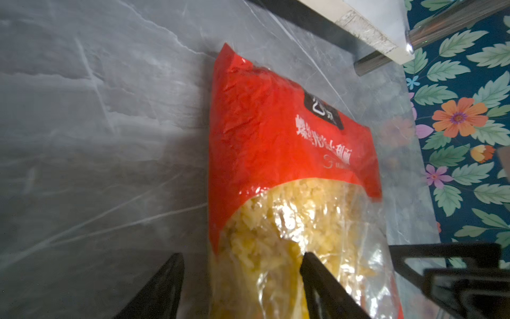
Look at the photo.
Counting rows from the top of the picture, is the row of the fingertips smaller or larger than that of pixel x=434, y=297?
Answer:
smaller
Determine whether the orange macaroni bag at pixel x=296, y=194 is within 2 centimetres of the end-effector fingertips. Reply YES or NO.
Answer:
NO
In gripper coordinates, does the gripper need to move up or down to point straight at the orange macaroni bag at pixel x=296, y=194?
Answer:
up
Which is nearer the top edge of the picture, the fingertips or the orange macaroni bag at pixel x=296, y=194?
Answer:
the orange macaroni bag at pixel x=296, y=194
